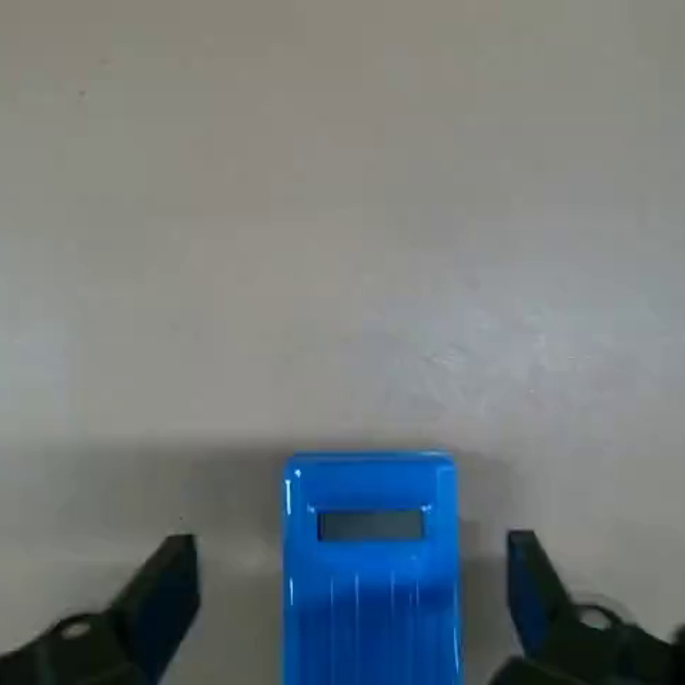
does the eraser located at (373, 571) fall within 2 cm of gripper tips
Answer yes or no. yes
